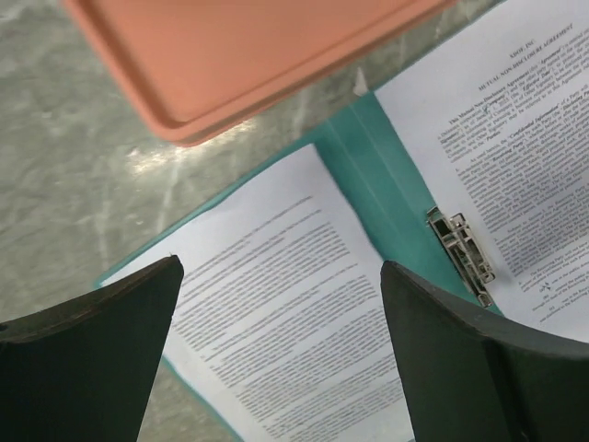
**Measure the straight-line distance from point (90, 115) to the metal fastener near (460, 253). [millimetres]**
About 307 millimetres.

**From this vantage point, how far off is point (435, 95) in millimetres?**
About 266 millimetres.

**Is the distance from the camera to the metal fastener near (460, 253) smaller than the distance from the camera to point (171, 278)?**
No.

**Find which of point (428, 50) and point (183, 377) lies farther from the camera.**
Point (183, 377).

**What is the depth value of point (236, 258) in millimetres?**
About 294 millimetres.

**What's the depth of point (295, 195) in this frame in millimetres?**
About 281 millimetres.

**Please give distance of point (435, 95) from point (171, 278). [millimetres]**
About 230 millimetres.

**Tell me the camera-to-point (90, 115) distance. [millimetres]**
About 262 millimetres.

